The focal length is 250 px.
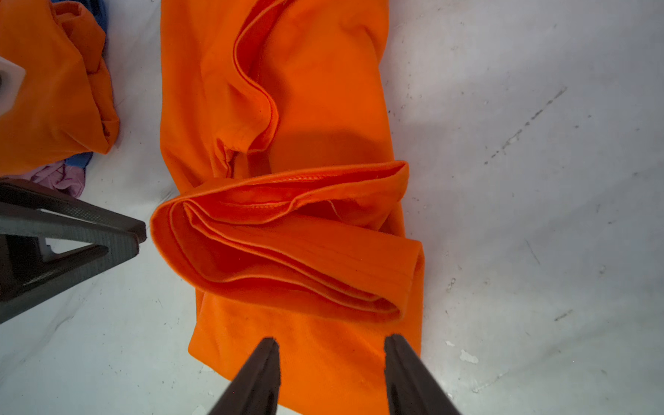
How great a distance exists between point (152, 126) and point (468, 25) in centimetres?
30.3

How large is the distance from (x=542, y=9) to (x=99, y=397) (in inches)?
20.24

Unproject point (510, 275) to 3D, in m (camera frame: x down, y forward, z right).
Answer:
(0.037, 0.146, 0.103)

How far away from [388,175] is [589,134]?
0.362 ft

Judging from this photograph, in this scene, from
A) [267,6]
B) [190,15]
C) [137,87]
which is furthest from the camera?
[137,87]

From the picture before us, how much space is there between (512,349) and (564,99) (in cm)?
13.5

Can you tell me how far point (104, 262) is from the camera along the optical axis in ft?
0.538

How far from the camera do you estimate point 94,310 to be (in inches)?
11.55

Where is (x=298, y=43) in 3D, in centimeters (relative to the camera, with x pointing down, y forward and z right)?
(-10.8, 17.7, -2.4)

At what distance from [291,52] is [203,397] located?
28.4 cm

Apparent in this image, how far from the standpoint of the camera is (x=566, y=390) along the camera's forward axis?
134mm

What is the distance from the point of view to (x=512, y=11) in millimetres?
151

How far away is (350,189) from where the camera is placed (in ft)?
0.435

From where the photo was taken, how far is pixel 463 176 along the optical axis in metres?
0.157

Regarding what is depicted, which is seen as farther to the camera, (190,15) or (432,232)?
(190,15)

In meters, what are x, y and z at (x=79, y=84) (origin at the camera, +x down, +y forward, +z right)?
(-0.122, 0.263, -0.269)

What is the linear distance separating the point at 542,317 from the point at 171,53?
0.322 metres

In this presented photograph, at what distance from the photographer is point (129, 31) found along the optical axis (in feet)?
0.959

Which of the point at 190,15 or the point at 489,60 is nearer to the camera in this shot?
the point at 489,60

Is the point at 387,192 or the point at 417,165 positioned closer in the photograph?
the point at 387,192

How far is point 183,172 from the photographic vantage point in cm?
21.5

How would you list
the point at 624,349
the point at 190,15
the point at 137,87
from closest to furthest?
the point at 624,349
the point at 190,15
the point at 137,87

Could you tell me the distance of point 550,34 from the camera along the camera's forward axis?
144mm
